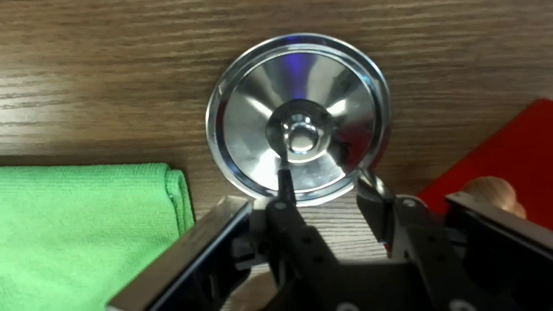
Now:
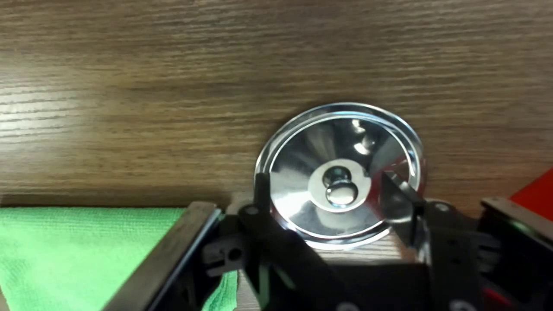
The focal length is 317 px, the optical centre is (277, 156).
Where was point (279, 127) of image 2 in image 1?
[229, 65]
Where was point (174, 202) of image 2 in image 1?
[121, 159]
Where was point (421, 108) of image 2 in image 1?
[383, 44]
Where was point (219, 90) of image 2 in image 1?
[160, 25]
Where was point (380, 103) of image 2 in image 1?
[340, 37]
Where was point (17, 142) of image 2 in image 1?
out of view
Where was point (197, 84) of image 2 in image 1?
[135, 17]
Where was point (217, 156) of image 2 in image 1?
[164, 103]
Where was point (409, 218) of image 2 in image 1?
moved
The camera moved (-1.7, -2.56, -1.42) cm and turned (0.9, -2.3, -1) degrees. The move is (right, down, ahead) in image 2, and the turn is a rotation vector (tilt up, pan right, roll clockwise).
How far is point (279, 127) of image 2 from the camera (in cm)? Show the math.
In image 1: (229, 65)
Lens distortion: small
Corrected for the turn = (229, 65) rotated by (-0.9, 2.3, 1) degrees = (244, 70)
Shift in y = 70 - 127 = -57 px
Pixels from centre = 70 - 156 = -86 px
Depth = (focal length * move down - pixels from centre * move ahead) / shift = (317 * (-2.56) - (-86) * (-1.42)) / (-57) = (-811.52 - 122.12) / (-57) = -933.64 / (-57) = 16.4 cm
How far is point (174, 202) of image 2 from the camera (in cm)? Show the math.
In image 1: (121, 159)
Lens distortion: small
Corrected for the turn = (121, 159) rotated by (-0.9, 2.3, 1) degrees = (136, 161)
Shift in y = 161 - 202 = -41 px
Pixels from centre = 161 - 156 = 5 px
Depth = (focal length * move down - pixels from centre * move ahead) / shift = (317 * (-2.56) - 5 * (-1.42)) / (-41) = (-811.52 - (-7.1)) / (-41) = -804.42 / (-41) = 19.6 cm
